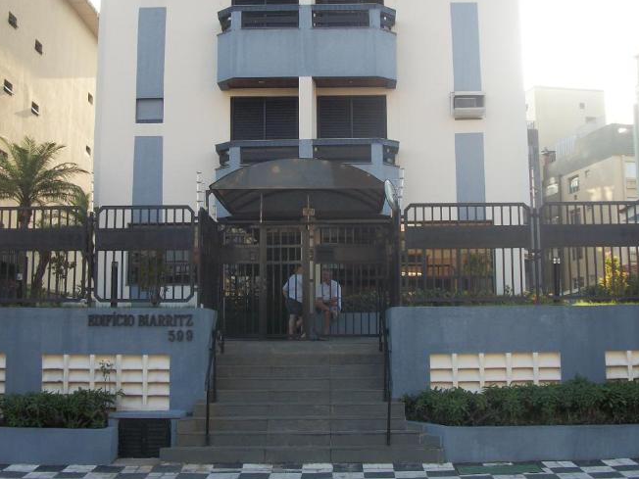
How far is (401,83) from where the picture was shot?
74.2 ft

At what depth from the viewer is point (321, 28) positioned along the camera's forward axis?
2202 cm

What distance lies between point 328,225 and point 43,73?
20395 millimetres

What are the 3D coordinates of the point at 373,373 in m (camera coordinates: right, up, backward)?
(0.79, -1.97, -13.99)

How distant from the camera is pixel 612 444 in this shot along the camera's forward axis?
12.4 meters

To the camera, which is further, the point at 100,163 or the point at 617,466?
the point at 100,163

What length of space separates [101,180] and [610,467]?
1398cm

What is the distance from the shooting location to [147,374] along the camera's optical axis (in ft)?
44.3

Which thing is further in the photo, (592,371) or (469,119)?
(469,119)

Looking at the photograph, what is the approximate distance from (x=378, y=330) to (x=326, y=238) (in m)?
1.87

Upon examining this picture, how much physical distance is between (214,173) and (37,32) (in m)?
13.2

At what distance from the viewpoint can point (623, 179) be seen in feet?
139

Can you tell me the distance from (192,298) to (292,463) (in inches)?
142

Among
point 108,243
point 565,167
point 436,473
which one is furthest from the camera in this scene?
point 565,167

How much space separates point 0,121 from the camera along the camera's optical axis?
28.9m

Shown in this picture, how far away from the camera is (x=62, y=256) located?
1413 centimetres

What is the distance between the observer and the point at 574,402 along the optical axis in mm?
12710

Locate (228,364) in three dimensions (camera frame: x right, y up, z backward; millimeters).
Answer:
(-1351, -1863, -14093)

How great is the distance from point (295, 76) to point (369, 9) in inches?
93.9

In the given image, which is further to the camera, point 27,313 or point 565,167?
point 565,167

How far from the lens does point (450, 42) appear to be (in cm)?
2264

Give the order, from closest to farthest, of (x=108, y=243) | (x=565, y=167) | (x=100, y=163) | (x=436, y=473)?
(x=436, y=473), (x=108, y=243), (x=100, y=163), (x=565, y=167)

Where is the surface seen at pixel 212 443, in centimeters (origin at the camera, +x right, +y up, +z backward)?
(-142, -269, -1257)
